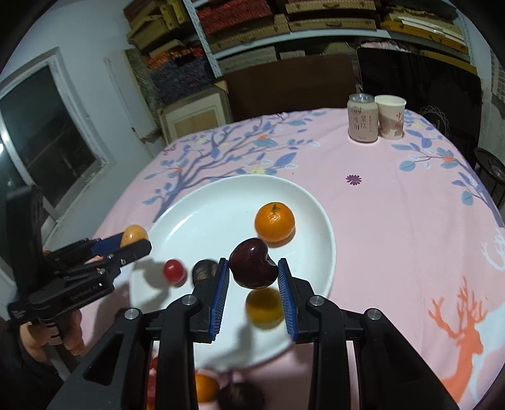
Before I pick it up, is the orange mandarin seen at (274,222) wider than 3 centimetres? Yes
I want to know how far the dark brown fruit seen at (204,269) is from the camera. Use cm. 19.9 centimetres
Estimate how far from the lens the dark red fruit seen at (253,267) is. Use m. 0.111 metres
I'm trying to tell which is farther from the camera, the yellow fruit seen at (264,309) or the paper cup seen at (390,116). The paper cup
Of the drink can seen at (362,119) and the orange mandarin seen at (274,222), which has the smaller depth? The orange mandarin
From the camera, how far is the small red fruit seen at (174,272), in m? 0.211 metres
